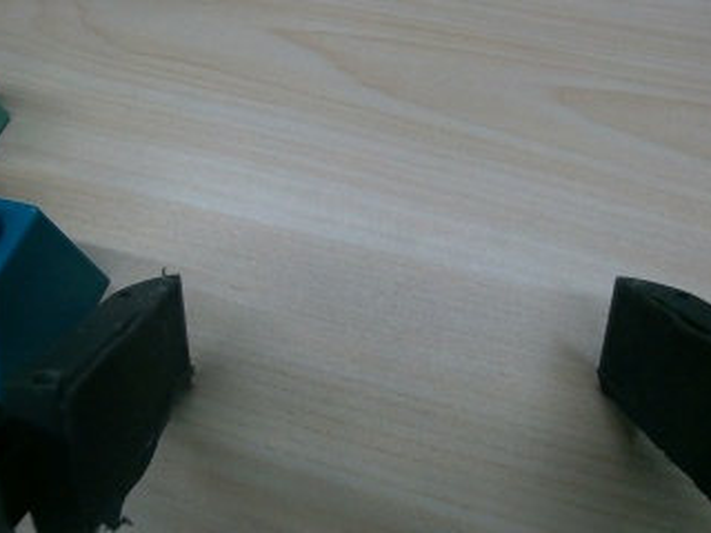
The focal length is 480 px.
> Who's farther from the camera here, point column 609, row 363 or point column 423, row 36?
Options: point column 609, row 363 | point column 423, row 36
point column 423, row 36
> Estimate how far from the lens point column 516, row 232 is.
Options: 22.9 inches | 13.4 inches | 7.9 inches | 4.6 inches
4.6 inches
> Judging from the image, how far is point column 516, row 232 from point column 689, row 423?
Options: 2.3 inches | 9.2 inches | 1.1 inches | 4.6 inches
2.3 inches
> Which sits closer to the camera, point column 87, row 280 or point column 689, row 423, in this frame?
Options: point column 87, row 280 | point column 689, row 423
point column 689, row 423
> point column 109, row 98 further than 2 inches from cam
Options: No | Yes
Yes
